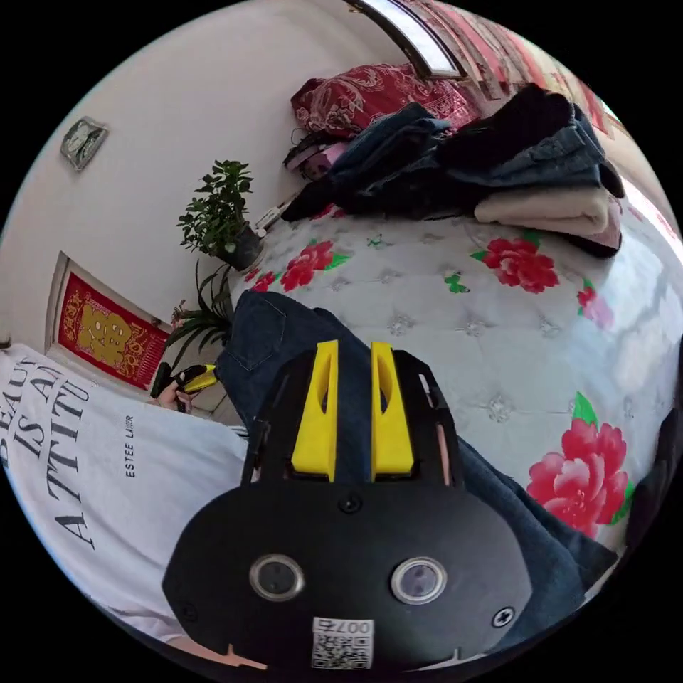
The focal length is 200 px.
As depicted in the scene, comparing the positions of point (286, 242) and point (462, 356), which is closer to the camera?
point (462, 356)

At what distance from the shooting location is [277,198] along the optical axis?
3.500 feet

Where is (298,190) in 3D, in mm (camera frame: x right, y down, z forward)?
(-307, -1052, 1076)

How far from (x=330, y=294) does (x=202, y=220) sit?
0.701 metres

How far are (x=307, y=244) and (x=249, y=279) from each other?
325 millimetres

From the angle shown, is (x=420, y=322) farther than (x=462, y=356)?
Yes

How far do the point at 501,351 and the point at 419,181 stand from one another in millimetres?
453

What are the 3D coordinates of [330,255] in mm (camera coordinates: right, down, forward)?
(-42, -282, 576)

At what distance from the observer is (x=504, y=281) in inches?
11.56

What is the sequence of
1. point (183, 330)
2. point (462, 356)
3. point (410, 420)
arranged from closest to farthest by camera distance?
1. point (410, 420)
2. point (462, 356)
3. point (183, 330)

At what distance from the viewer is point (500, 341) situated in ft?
0.862

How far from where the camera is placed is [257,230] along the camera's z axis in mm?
1058

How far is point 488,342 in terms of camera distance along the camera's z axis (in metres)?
0.272

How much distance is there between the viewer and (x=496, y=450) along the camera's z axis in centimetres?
20.1

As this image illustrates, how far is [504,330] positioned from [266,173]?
4.863ft

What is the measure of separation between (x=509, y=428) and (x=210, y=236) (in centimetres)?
97.1

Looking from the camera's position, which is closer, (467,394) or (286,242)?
(467,394)

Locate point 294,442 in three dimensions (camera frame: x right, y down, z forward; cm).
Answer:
(-1.8, 3.4, 6.6)

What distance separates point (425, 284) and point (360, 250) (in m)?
0.238

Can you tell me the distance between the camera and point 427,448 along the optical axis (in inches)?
2.43

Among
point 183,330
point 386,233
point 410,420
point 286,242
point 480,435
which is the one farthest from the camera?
point 183,330

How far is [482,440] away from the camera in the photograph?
21.8 centimetres

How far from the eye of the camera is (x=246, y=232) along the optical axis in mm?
744
